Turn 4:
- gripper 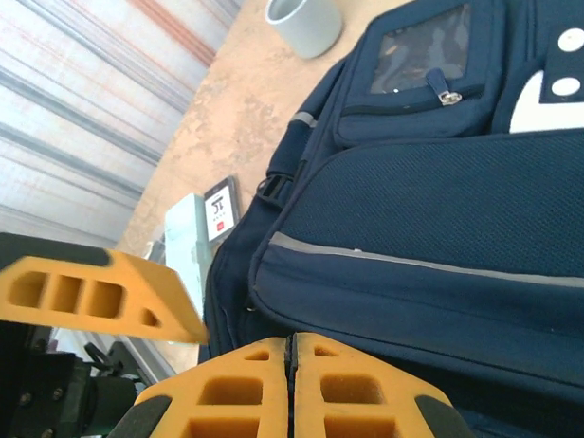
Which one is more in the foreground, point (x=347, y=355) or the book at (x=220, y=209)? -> Point (x=347, y=355).
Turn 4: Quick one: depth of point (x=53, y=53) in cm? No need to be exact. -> Depth: 55 centimeters.
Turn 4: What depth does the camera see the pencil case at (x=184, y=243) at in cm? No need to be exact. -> Looks like 49 centimeters.
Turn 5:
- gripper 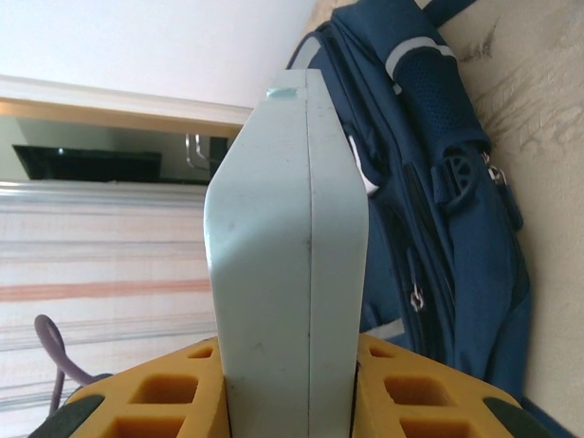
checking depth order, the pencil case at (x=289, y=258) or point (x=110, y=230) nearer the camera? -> The pencil case at (x=289, y=258) is nearer.
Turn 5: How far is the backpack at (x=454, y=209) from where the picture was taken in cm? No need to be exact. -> Close to 23 centimeters.
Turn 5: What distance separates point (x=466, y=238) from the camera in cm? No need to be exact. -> It's roughly 23 centimeters from the lens.
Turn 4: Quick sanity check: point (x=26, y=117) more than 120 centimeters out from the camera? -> Nope
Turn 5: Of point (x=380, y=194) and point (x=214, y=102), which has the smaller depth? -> Point (x=380, y=194) sits closer.
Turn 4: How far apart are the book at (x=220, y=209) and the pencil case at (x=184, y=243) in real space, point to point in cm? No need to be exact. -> Roughly 7 centimeters in a straight line.
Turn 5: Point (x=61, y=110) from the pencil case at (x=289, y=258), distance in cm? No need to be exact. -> Somewhere around 83 centimeters.
